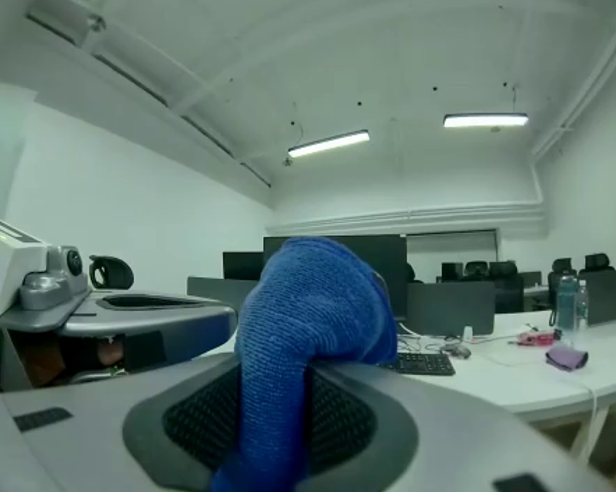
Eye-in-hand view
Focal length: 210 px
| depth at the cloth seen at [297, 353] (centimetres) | 9.0 |
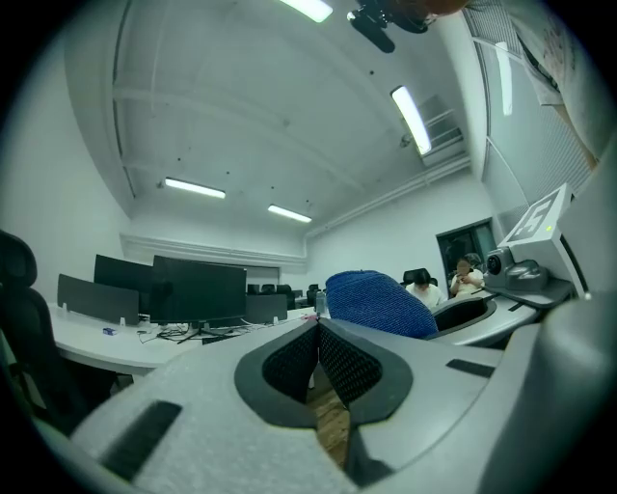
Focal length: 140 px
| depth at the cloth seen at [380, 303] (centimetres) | 10.2 |
